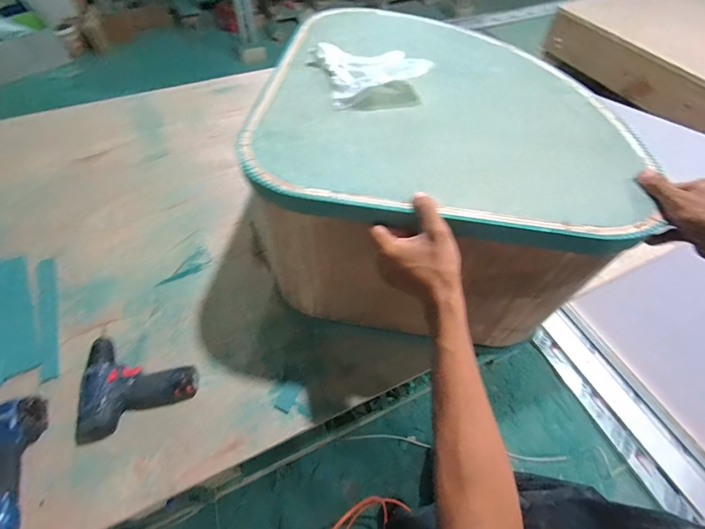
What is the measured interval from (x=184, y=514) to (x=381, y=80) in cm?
128.4

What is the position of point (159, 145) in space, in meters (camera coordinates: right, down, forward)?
(-0.611, -0.378, 1.085)

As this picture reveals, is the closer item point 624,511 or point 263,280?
point 624,511

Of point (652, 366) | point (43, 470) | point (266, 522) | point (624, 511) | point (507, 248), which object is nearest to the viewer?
point (624, 511)

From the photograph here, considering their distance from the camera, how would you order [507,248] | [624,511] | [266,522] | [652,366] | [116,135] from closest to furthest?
[624,511]
[507,248]
[116,135]
[266,522]
[652,366]

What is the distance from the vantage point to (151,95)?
1.098 meters

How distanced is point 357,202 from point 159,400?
1.652 feet

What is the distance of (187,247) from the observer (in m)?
0.812

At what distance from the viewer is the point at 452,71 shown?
60.8cm

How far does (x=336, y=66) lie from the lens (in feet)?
1.868

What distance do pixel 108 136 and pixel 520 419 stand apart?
5.777 feet

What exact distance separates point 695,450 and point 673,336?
16.29 inches

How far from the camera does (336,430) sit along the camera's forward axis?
123.2cm

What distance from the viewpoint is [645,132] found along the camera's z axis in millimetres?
1432

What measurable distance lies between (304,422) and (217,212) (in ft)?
1.749

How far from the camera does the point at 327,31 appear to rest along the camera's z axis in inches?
25.89

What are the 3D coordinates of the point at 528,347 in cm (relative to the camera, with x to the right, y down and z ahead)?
(75.7, 35.7, 150.6)

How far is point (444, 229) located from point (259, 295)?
0.489 meters

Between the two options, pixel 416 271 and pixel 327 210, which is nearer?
pixel 416 271

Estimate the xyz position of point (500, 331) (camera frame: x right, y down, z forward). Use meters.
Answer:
(0.262, 0.118, 0.620)

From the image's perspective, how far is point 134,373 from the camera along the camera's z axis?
623 millimetres

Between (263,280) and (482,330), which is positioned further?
(263,280)

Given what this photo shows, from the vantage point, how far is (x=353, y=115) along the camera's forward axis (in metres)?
0.513
